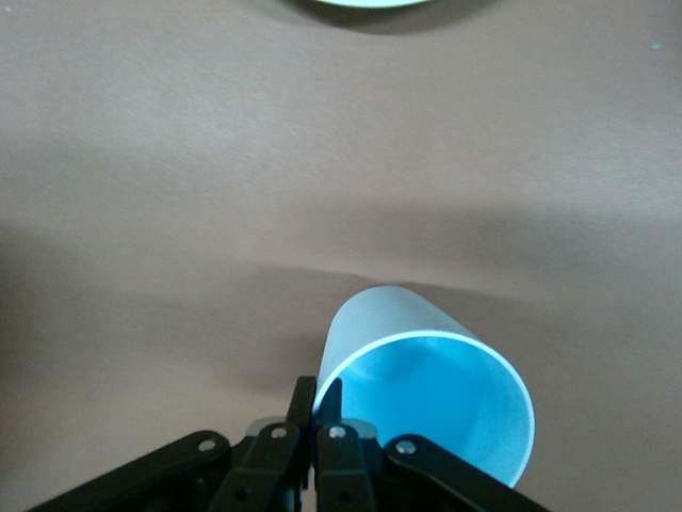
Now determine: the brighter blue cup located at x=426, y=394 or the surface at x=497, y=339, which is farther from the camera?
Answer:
Probably the surface at x=497, y=339.
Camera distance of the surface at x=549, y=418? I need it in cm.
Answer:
24.2 centimetres or so.
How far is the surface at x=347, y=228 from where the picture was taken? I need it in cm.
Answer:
Approximately 22.6 centimetres.
